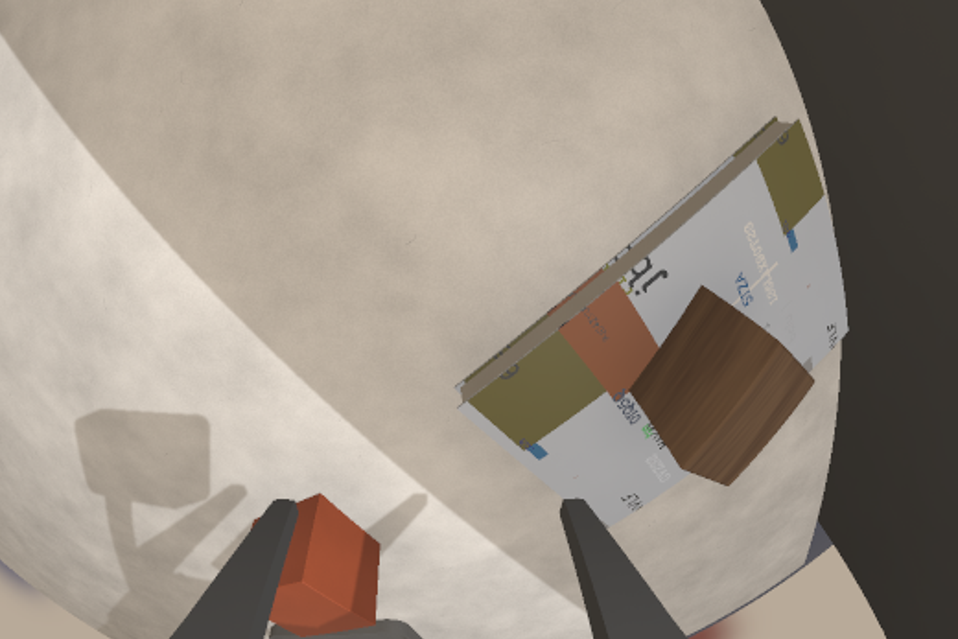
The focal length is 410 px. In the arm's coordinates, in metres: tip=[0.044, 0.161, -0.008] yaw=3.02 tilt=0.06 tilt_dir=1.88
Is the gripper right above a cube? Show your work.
Cube: at (327, 573)
Going straight down, the gripper lands at: (425, 400)
Error right in the picture ~ -0.045 m
Error up in the picture ~ -0.069 m
Picture right, in the arm's axes = (cos(yaw), sin(yaw)) = (cos(3.02), sin(3.02)) = (-0.993, 0.121)
Picture up, in the arm's axes = (-sin(yaw), cos(yaw)) = (-0.121, -0.993)
Move = error right * picture right + error up * picture up = -0.045 * (-0.993, 0.121) + (-0.069) * (-0.121, -0.993) = (0.053, 0.063) m
Target = tip + move = (0.044, 0.161) + (0.053, 0.063) = (0.097, 0.224) m
Distance to move = sqrt(0.053**2 + 0.063**2) = 0.082 m
Lined up (within 0.02 m)? 0.082 >= 0.02, so no
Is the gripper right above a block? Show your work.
Block: at (719, 389)
Going straight down, the gripper lands at: (425, 400)
Error right in the picture ~ 0.091 m
Error up in the picture ~ 0.037 m
Picture right, in the arm's axes = (cos(yaw), sin(yaw)) = (cos(3.02), sin(3.02)) = (-0.993, 0.121)
Picture up, in the arm's axes = (-sin(yaw), cos(yaw)) = (-0.121, -0.993)
Move = error right * picture right + error up * picture up = 0.091 * (-0.993, 0.121) + 0.037 * (-0.121, -0.993) = (-0.095, -0.026) m
Target = tip + move = (0.044, 0.161) + (-0.095, -0.026) = (-0.051, 0.135) m
Distance to move = sqrt((-0.095)**2 + (-0.026)**2) = 0.098 m
Lined up (within 0.02 m)? 0.098 >= 0.02, so no
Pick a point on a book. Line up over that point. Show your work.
Book: at (634, 306)
Going straight down, the gripper lands at: (425, 400)
Error right in the picture ~ 0.075 m
Error up in the picture ~ 0.048 m
Picture right, in the arm's axes = (cos(yaw), sin(yaw)) = (cos(3.02), sin(3.02)) = (-0.993, 0.121)
Picture up, in the arm's axes = (-sin(yaw), cos(yaw)) = (-0.121, -0.993)
Move = error right * picture right + error up * picture up = 0.075 * (-0.993, 0.121) + 0.048 * (-0.121, -0.993) = (-0.080, -0.039) m
Target = tip + move = (0.044, 0.161) + (-0.080, -0.039) = (-0.036, 0.122) m
Distance to move = sqrt((-0.080)**2 + (-0.039)**2) = 0.089 m
Lined up to begin with (within 0.02 m)? 0.089 >= 0.02, so no
